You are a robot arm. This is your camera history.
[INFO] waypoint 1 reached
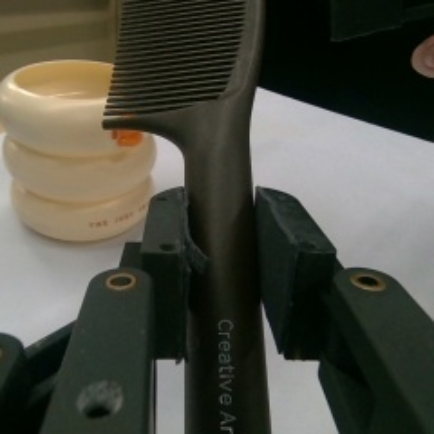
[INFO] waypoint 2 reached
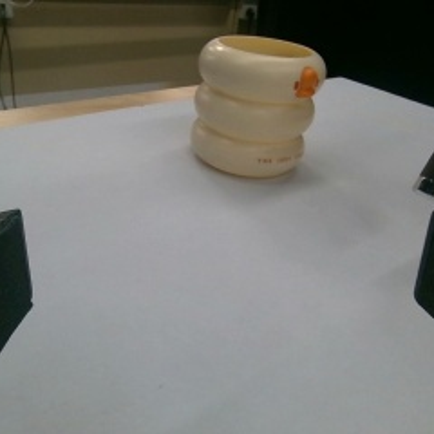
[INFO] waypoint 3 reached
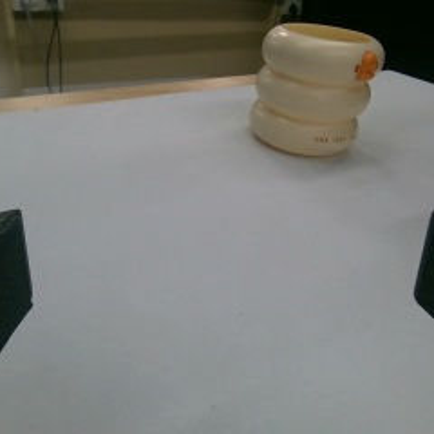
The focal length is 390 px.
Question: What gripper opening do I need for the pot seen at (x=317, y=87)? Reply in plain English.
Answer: The physical width of the pot seen at (x=317, y=87) comes out to 98 mm.

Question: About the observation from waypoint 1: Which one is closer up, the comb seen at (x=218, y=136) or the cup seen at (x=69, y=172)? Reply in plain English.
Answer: Between the cup seen at (x=69, y=172) and the comb seen at (x=218, y=136), the nearer to the camera turns out to be the comb.

